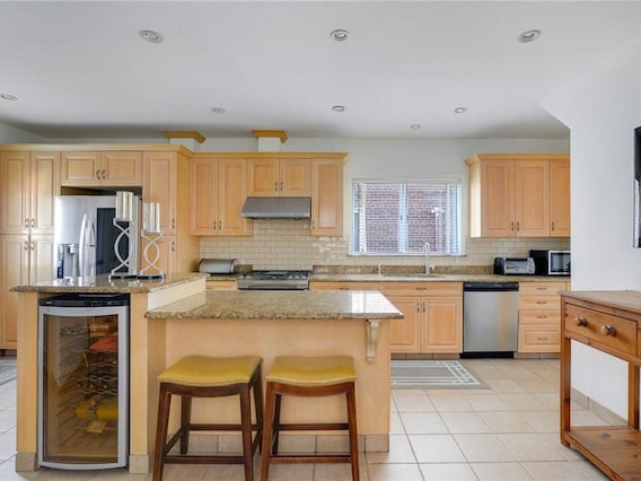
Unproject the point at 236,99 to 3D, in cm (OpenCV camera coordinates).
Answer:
(-77, -130, 345)

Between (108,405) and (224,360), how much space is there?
29.2 inches

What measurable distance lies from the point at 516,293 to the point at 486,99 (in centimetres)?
206

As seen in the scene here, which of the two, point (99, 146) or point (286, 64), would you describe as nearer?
point (286, 64)

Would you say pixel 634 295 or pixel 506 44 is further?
pixel 506 44

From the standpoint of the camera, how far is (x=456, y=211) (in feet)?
15.3

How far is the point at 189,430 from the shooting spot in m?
2.21

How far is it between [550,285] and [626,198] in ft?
6.12

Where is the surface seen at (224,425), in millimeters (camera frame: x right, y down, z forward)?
(-573, 1102, 2225)

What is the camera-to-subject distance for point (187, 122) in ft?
13.5

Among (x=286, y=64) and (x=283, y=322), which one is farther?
(x=286, y=64)

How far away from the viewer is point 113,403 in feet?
7.12

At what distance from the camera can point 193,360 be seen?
2.09 meters

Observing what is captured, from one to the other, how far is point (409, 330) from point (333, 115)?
242 cm

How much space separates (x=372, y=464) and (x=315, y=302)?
0.98 metres

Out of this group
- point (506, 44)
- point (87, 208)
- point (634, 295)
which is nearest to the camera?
point (634, 295)

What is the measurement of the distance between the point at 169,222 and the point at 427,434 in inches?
129

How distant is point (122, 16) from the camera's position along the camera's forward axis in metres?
2.21

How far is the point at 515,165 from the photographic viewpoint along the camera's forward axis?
4.19m

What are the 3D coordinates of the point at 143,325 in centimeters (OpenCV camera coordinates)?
(-96, 47, 206)

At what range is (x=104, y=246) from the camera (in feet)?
13.3

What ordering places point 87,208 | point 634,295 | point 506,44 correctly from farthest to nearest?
point 87,208
point 506,44
point 634,295

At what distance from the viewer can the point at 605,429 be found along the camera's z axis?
222 cm
